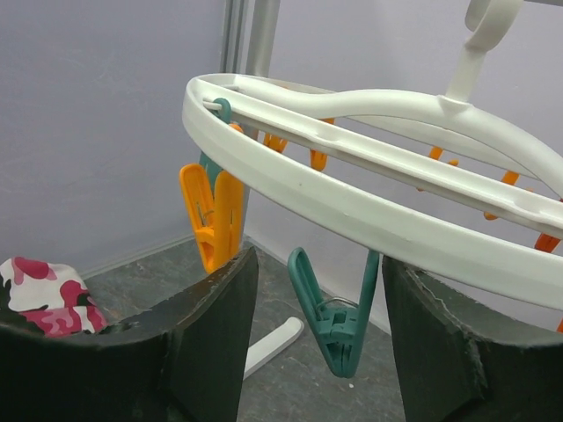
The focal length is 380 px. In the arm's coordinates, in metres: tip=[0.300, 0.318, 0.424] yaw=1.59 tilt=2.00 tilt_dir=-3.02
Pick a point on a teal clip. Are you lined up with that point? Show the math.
Teal clip: at (334, 325)
Going straight down, the gripper lands at: (314, 275)
Gap right in the image ≈ 0.011 m
Gap up in the image ≈ -0.014 m
Image right, in the arm's axes = (cos(yaw), sin(yaw)) = (cos(1.59), sin(1.59)) = (-0.019, 1.000)
Image up, in the arm's axes = (-sin(yaw), cos(yaw)) = (-1.000, -0.019)
Move = gap right × image right + gap up × image up = 0.011 × (-0.019, 1.000) + (-0.014) × (-1.000, -0.019) = (0.014, 0.011) m
New position = tip + move = (0.300, 0.318) + (0.014, 0.011) = (0.314, 0.329) m
Distance to move = √(0.014² + 0.011²) = 0.018 m
Lined up (within 0.02 m)? 0.018 < 0.02, so yes
